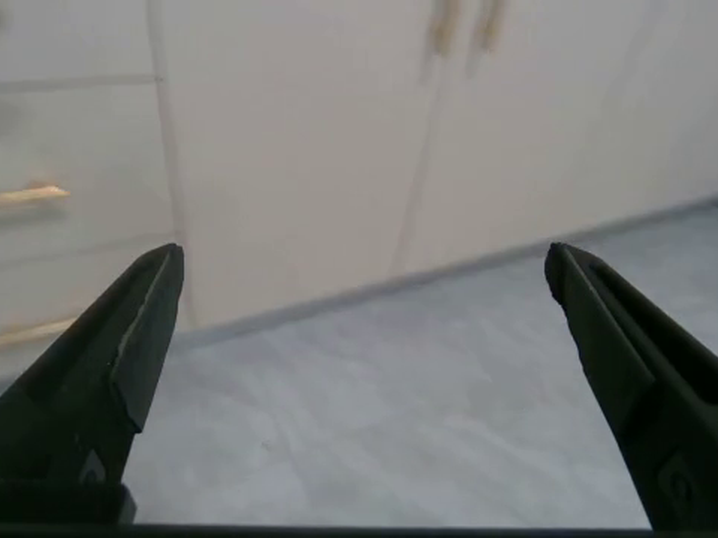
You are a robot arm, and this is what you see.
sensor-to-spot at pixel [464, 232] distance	1.101 m.
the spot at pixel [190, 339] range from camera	0.934 m.
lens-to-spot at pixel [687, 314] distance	1.305 m.
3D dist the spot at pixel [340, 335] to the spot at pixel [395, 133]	0.443 m.
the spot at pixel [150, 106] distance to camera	0.593 m.
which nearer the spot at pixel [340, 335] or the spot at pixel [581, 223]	The spot at pixel [340, 335].
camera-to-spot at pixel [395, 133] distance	0.825 m.
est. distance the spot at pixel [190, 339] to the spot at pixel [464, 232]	0.627 m.
